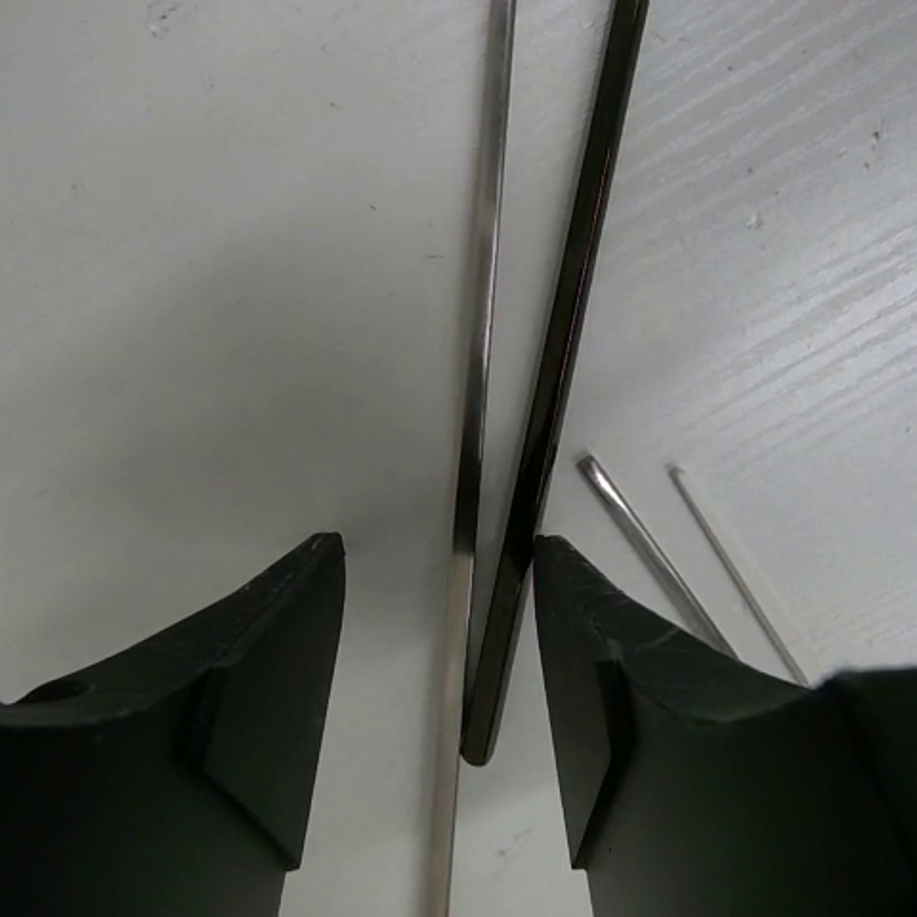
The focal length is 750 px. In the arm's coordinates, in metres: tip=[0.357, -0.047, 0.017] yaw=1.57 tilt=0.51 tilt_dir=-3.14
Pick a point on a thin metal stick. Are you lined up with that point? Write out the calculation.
Thin metal stick: pixel (497, 48)
Spot straight below the gripper: (433, 538)
Gap right in the picture ≈ 0.013 m
Gap up in the picture ≈ 0.088 m
Picture right, in the arm's axes = (cos(yaw), sin(yaw)) = (cos(1.57), sin(1.57)) = (0.001, 1.000)
Picture up, in the arm's axes = (-sin(yaw), cos(yaw)) = (-1.000, 0.001)
Move = gap right × picture right + gap up × picture up = 0.013 × (0.001, 1.000) + 0.088 × (-1.000, 0.001) = (-0.088, 0.013) m
Target = tip + move = (0.357, -0.047) + (-0.088, 0.013) = (0.269, -0.034) m
Distance to move = √((-0.088)² + 0.013²) = 0.089 m
Lined up (within 0.02 m)? 0.089 ≥ 0.02, so no
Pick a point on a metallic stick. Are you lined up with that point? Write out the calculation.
Metallic stick: pixel (679, 478)
Spot straight below the gripper: (433, 538)
Gap right in the picture ≈ 0.050 m
Gap up in the picture ≈ 0.012 m
Picture right, in the arm's axes = (cos(yaw), sin(yaw)) = (cos(1.57), sin(1.57)) = (0.001, 1.000)
Picture up, in the arm's axes = (-sin(yaw), cos(yaw)) = (-1.000, 0.001)
Move = gap right × picture right + gap up × picture up = 0.050 × (0.001, 1.000) + 0.012 × (-1.000, 0.001) = (-0.012, 0.050) m
Target = tip + move = (0.357, -0.047) + (-0.012, 0.050) = (0.345, 0.003) m
Distance to move = √((-0.012)² + 0.050²) = 0.051 m
Lined up (within 0.02 m)? 0.051 ≥ 0.02, so no
